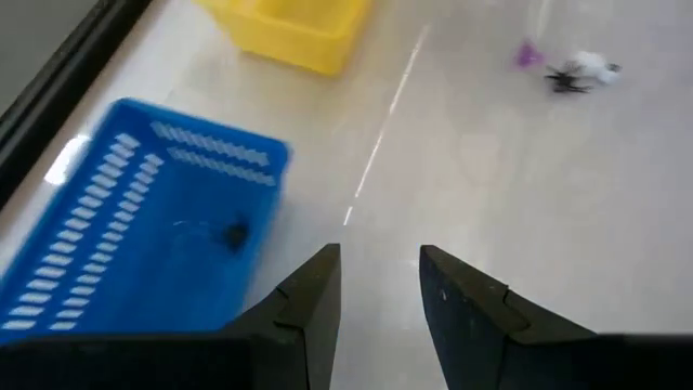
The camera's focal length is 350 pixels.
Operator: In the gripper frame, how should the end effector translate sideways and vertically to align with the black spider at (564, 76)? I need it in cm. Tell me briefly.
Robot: You'd move 15.9 cm right and 5.2 cm up.
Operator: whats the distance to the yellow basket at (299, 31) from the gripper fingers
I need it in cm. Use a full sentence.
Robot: The Euclidean distance from the gripper fingertips to the yellow basket at (299, 31) is 17.7 cm.
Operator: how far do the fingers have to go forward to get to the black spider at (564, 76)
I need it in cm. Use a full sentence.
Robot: In the pointing direction, the distance still to close between the jaws and the black spider at (564, 76) is 19.5 cm.
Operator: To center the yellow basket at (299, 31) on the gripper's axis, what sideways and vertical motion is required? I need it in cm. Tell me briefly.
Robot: Move the gripper 4.3 cm left and 8.0 cm up.
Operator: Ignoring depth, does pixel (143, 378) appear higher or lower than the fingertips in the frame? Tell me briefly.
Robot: In the frame, pixel (143, 378) appears lower than the fingertips.
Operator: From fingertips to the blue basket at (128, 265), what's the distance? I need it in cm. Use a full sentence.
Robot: The straight-line distance between the gripper tips and the blue basket at (128, 265) is 19.8 cm.
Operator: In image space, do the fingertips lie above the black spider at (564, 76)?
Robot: No.
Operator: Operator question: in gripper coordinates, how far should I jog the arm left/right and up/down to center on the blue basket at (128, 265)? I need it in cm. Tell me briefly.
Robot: Go 15.6 cm left and 6.5 cm down.
